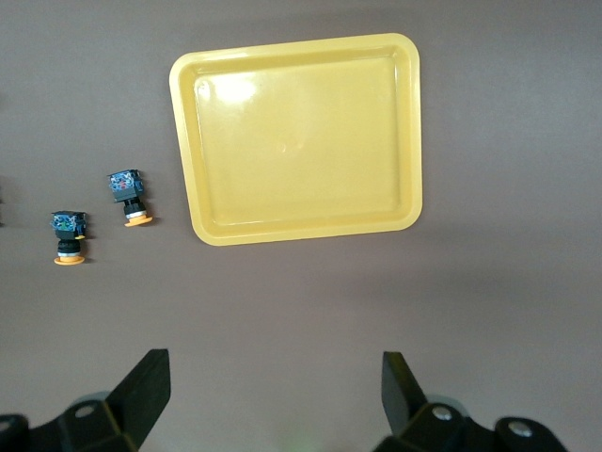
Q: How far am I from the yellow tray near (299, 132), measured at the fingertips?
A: 16 inches in a straight line.
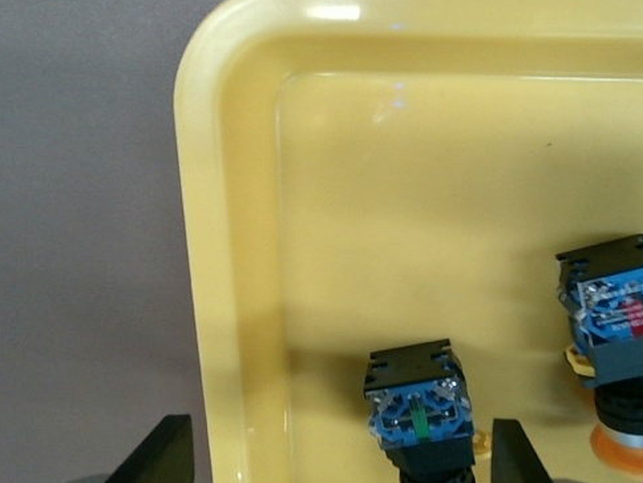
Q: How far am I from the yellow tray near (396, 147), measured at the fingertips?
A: 4 inches in a straight line.
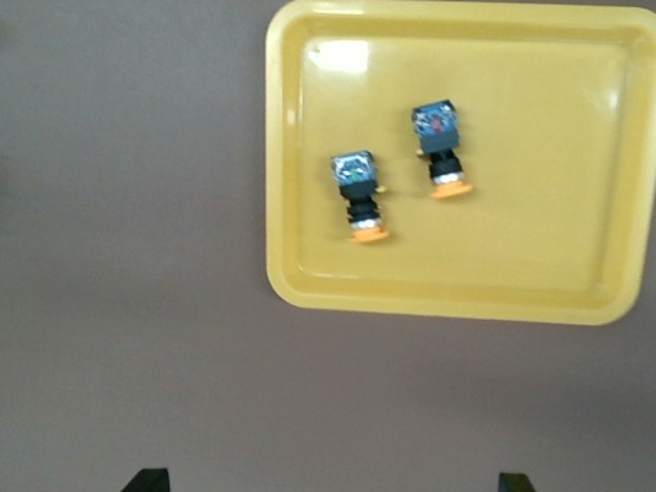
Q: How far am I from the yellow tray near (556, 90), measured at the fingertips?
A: 17 inches in a straight line.
